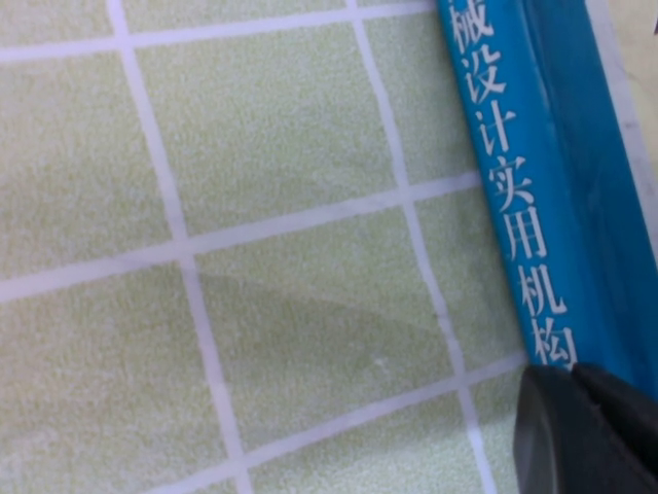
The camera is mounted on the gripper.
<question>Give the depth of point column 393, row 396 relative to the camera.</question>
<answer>12 cm.</answer>
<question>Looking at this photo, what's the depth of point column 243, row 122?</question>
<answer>12 cm.</answer>
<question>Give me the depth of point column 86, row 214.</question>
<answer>11 cm.</answer>
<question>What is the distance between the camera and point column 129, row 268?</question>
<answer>11 cm.</answer>
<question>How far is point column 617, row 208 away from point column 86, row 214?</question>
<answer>9 cm.</answer>
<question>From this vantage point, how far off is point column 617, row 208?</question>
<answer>10 cm.</answer>
